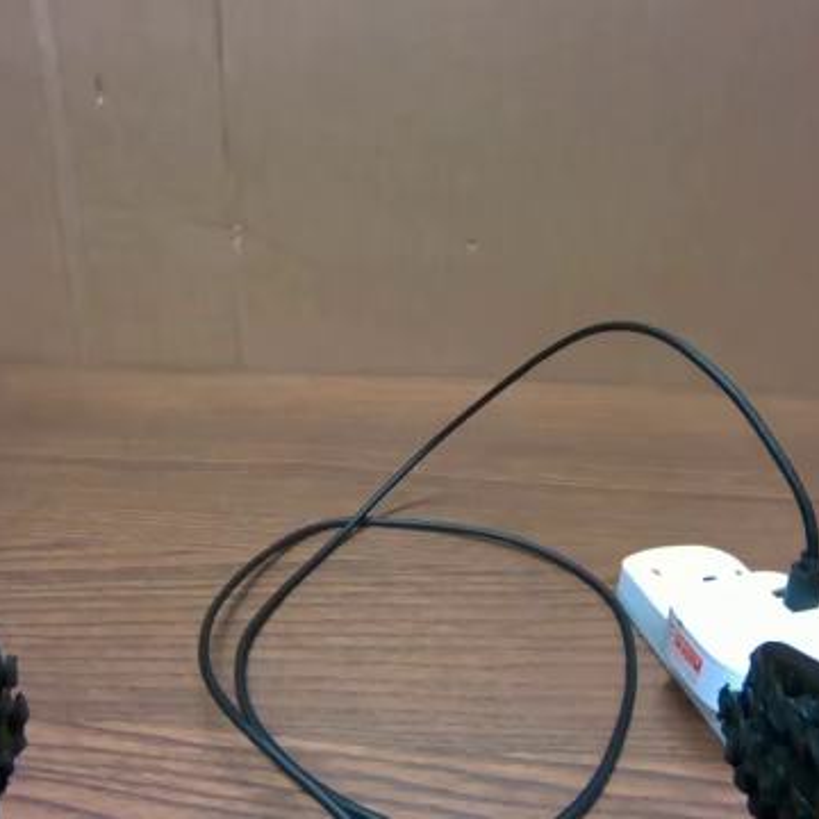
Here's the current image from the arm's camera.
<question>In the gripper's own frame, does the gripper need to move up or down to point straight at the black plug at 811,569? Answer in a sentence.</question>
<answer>For pointing at the black plug at 811,569, the required vertical shift in the end effector's frame is down.</answer>
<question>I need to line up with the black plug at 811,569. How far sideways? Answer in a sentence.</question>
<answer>The left/right displacement of the black plug at 811,569 relative to the tool tip is 0.160 meters right.</answer>
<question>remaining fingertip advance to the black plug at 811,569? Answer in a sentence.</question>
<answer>Projected onto the approach axis, the distance from the fingertips to the black plug at 811,569 comes to 0.157 meters.</answer>
